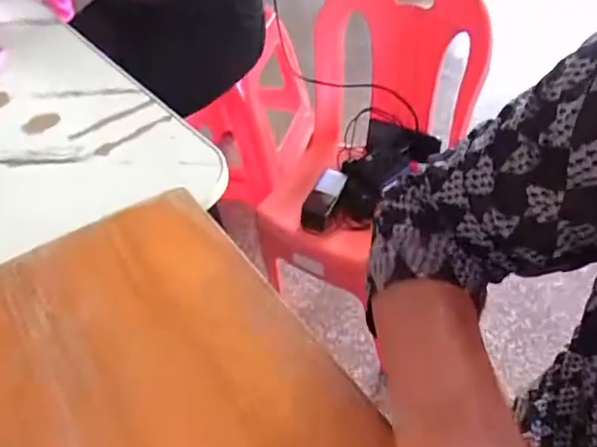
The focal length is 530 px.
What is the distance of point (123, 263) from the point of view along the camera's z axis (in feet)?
1.28

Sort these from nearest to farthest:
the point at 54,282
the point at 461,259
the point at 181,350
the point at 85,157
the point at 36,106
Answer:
the point at 461,259
the point at 181,350
the point at 54,282
the point at 85,157
the point at 36,106

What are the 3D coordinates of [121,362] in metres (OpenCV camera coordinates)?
(-0.111, 0.088, 0.343)

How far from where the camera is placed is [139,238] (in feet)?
1.32

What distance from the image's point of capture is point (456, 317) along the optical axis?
262mm

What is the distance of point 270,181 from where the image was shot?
54.82 inches

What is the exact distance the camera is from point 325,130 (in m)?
1.14

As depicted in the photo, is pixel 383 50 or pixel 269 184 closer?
pixel 383 50

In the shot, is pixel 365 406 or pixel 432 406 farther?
pixel 365 406

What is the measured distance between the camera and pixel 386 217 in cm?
33.2

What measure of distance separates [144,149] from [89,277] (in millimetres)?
205

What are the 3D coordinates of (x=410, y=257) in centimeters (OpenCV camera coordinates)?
(6.3, 1.9, 29.4)

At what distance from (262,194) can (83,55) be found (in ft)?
2.38

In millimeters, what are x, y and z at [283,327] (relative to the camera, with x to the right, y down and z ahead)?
(-10, 68, 346)

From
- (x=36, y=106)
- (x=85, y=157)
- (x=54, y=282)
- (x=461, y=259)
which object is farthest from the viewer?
(x=36, y=106)

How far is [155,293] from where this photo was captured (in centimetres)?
37.6

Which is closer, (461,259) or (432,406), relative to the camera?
(432,406)

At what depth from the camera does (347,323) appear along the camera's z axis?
3.969ft

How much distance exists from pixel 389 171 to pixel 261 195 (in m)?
0.48

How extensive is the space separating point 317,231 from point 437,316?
2.391ft

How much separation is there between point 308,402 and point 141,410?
0.328 feet

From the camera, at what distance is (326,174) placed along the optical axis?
1029 millimetres

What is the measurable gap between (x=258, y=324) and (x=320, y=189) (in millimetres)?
682
